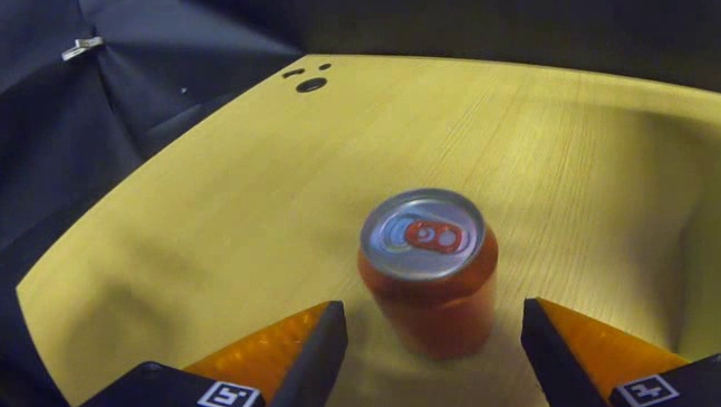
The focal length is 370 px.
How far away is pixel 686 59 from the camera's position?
11.32 inches

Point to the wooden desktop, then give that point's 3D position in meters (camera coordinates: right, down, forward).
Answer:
(250, 191), at (-0.125, -0.012, 0.393)

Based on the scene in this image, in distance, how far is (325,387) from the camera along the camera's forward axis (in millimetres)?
120

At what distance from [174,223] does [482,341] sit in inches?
13.92

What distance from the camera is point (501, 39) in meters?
0.435

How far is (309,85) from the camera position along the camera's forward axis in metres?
0.581

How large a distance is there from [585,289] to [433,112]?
0.989 ft

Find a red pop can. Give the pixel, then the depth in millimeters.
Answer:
(430, 272), 131 millimeters

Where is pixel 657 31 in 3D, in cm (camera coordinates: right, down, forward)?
(36.4, -23.5, 28.1)

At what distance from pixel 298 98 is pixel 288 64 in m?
0.230

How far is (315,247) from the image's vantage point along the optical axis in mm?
308

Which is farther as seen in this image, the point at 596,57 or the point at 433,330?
the point at 596,57

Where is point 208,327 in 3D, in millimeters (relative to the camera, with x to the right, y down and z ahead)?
(-132, 120, 269)

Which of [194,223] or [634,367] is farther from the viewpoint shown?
[194,223]

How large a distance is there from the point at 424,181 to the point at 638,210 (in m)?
0.200

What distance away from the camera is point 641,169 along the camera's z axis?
26.5 centimetres

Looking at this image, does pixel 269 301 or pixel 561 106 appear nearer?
pixel 269 301

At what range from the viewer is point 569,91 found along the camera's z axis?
0.389 m

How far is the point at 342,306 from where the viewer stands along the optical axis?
0.153m
